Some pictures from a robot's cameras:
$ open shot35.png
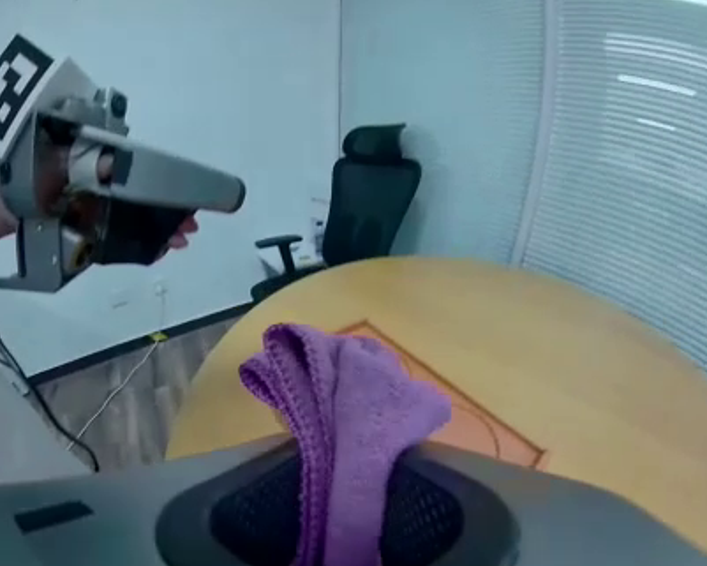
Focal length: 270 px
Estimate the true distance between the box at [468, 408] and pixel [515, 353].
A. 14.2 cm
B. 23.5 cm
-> B
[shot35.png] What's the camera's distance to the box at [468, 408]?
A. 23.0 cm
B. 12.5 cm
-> A
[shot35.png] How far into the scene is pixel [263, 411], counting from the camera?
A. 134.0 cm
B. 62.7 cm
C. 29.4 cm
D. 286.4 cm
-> C
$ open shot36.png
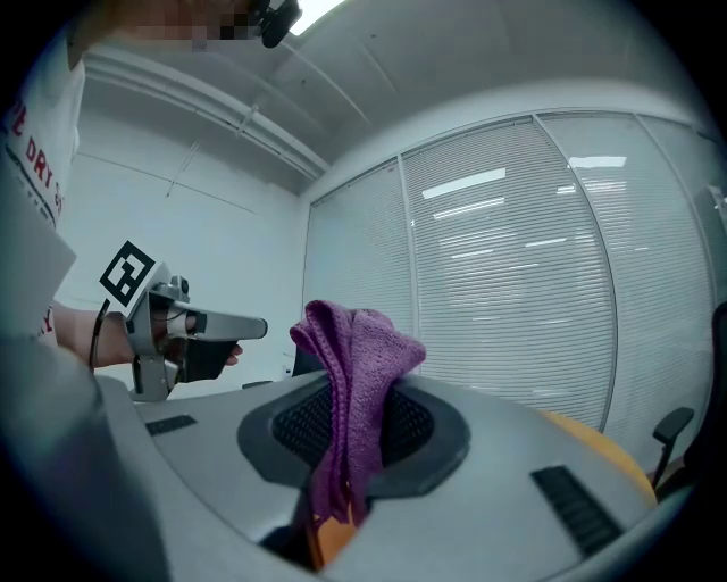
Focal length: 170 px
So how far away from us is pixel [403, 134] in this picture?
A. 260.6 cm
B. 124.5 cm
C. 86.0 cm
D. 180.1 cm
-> B
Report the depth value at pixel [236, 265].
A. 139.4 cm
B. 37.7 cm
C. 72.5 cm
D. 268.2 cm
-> A
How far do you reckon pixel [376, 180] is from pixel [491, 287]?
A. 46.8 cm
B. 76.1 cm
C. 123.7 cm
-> C
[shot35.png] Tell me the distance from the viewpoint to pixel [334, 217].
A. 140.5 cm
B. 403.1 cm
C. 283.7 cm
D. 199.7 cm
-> A
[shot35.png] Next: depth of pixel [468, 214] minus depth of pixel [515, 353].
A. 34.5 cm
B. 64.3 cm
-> B
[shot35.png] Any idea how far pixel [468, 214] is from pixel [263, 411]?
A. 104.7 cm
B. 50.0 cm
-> A
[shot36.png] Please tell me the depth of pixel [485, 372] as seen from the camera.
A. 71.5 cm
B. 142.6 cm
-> A
